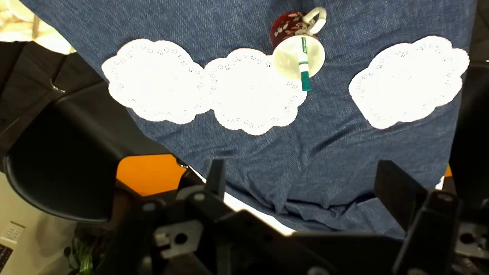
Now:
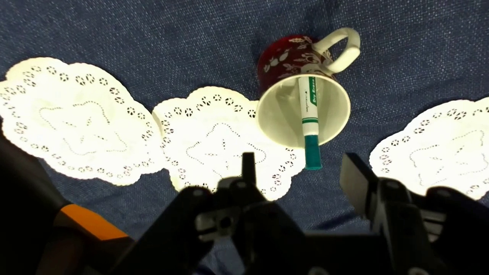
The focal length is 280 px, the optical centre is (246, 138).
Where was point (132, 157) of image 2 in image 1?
[190, 102]
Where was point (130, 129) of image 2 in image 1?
[189, 82]
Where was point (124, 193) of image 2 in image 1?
[183, 130]
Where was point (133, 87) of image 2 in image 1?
[193, 53]
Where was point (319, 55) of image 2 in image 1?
[306, 23]
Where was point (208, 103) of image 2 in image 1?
[240, 59]
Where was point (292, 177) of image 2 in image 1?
[298, 107]
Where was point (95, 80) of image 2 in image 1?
[169, 51]
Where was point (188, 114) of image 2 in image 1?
[227, 68]
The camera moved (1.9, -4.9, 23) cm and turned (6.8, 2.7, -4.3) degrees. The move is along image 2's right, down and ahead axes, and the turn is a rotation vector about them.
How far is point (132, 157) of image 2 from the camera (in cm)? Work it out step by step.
Match in image 1: (190, 102)
Lens distortion: small
With the camera's turn undone = (190, 102) rotated by (-6.8, -2.7, 4.3) degrees = (178, 131)
Parallax in x = 178 - 132 = 46 px
Pixels from centre = 178 - 246 = -68 px
Depth = (focal length * move right - pixels from centre * move ahead) / parallax = (280 * 1.9 - (-68) * 23) / 46 = (532 - (-1564)) / 46 = 2096 / 46 = 45.6 cm
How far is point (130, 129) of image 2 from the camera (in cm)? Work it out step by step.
Match in image 1: (189, 82)
Lens distortion: small
With the camera's turn undone = (189, 82) rotated by (-6.8, -2.7, 4.3) degrees = (179, 111)
Parallax in x = 179 - 130 = 49 px
Pixels from centre = 179 - 246 = -67 px
Depth = (focal length * move right - pixels from centre * move ahead) / parallax = (280 * 1.9 - (-67) * 23) / 49 = (532 - (-1541)) / 49 = 2073 / 49 = 42.3 cm
